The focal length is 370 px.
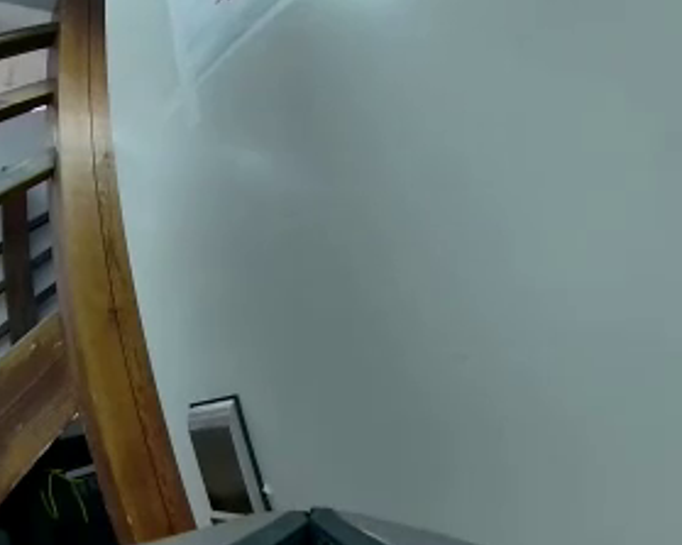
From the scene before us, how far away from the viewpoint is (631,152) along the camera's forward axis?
13.9 cm

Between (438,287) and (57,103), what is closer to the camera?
(438,287)

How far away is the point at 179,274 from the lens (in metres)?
0.327

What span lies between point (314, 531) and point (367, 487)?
0.137 m

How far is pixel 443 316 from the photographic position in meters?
0.186

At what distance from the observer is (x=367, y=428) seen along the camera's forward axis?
0.679 ft

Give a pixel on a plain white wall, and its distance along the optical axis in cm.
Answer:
(631, 260), 13.8 cm

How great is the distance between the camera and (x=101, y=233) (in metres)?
0.637

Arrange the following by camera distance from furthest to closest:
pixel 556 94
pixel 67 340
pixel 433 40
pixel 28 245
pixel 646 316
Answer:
pixel 28 245 → pixel 67 340 → pixel 433 40 → pixel 556 94 → pixel 646 316

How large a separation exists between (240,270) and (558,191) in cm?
21.4

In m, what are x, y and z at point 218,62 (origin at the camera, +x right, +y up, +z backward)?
(-0.102, 0.186, -0.300)

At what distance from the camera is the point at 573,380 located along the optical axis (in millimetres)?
148

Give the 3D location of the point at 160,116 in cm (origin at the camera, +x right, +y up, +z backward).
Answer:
(-18.2, 16.7, -35.1)

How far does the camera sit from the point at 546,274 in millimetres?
159

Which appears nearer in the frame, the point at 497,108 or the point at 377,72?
the point at 497,108

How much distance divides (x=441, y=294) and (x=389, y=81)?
0.410 feet

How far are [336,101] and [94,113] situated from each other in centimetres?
75.4

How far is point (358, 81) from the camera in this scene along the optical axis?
0.722ft
